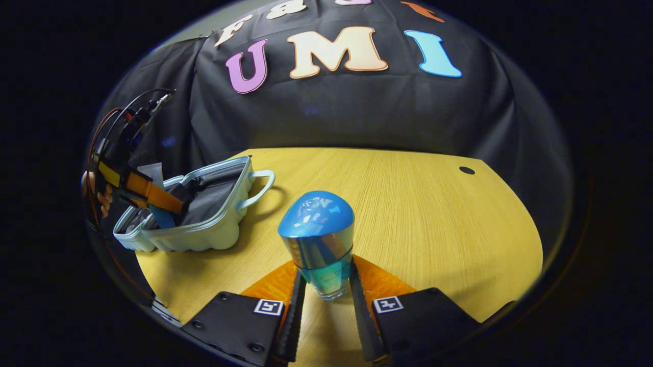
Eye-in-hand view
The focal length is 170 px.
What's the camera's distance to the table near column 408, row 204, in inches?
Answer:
10.5 in
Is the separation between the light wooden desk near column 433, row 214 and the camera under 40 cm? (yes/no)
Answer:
yes
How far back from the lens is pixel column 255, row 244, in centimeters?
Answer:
22.8 cm
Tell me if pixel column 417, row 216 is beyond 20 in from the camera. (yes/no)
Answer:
no
